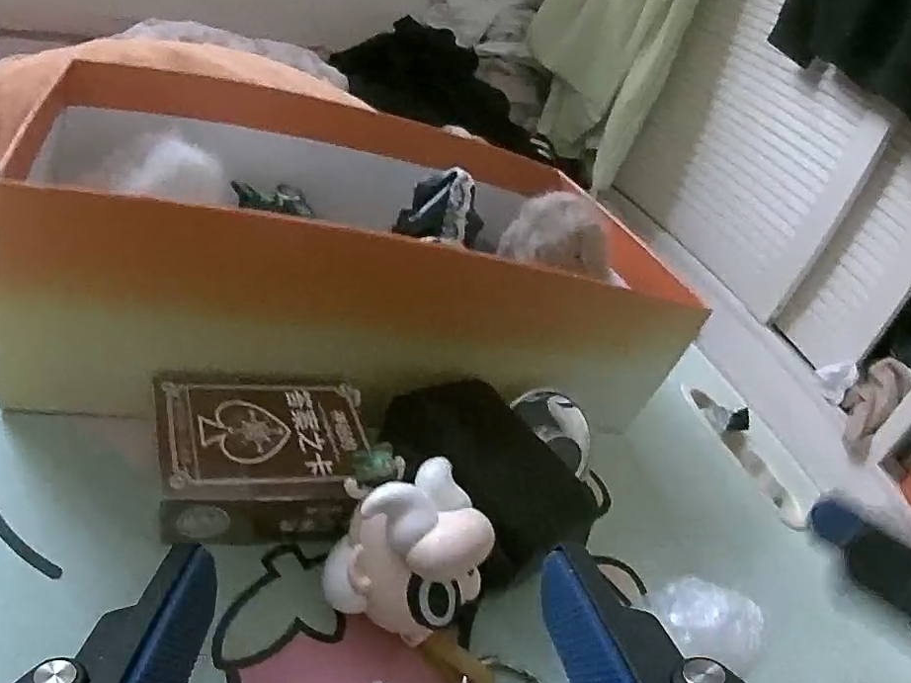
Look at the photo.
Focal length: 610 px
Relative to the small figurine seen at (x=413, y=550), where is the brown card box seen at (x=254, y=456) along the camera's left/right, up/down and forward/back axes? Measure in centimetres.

left by 3.7 cm, up by 1.8 cm and forward by 1.9 cm

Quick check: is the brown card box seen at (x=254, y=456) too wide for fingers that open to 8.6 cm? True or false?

false

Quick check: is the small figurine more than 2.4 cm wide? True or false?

true

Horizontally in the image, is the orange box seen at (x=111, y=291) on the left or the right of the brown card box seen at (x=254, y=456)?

left

